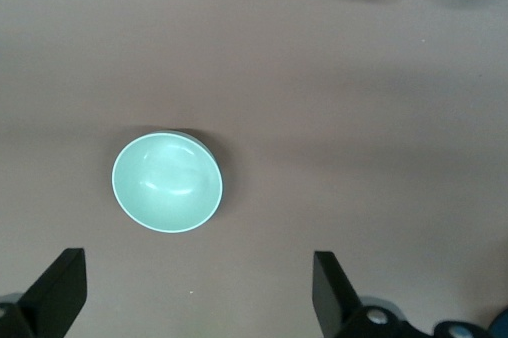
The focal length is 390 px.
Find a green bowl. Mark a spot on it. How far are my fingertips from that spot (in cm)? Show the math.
Where the fingertips would meet: at (203, 259), depth ~ 16.4 cm
Green bowl: at (167, 176), depth ~ 51.6 cm
Forward = object depth - fingertip depth = 51.6 - 16.4 = 35.2 cm
Right of the fingertips ~ -7.0 cm
Down from the fingertips ~ 1.7 cm
Total distance = sqrt(forward**2 + right**2 + down**2) = sqrt(35.2**2 + (-7.0)**2 + 1.7**2) = 35.9 cm
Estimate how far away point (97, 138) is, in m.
0.513
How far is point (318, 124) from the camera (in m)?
0.489
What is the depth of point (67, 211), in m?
0.552
